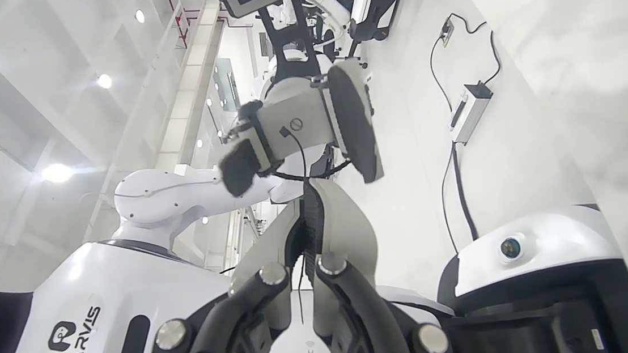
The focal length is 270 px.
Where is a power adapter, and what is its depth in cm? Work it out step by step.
Position in the image: (475, 98)
Edges: (456, 105), (480, 118)
Apparent span = √((480 - 456)² + (118 - 105)²) = 27 px
Real span ≈ 12.4 cm
Distance = focal length × real span / apparent span = 270 × 12.4 / 27 = 124.0 cm
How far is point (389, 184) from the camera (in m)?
2.242
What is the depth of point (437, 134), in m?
1.572
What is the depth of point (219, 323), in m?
0.067
